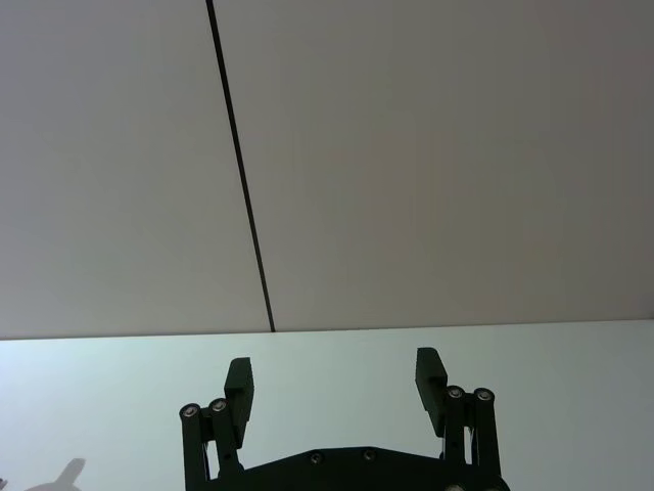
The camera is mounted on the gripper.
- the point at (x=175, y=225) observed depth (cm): 35.5
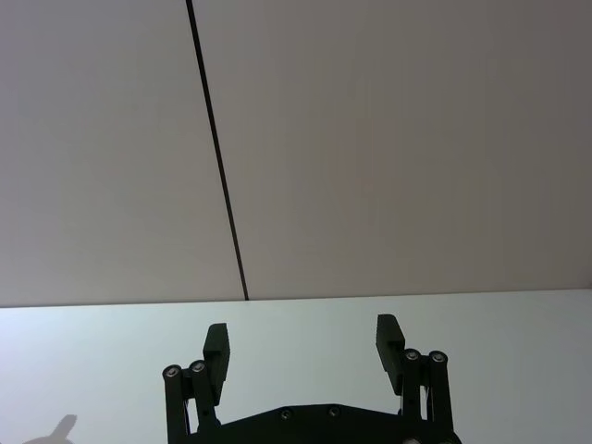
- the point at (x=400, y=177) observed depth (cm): 32.9
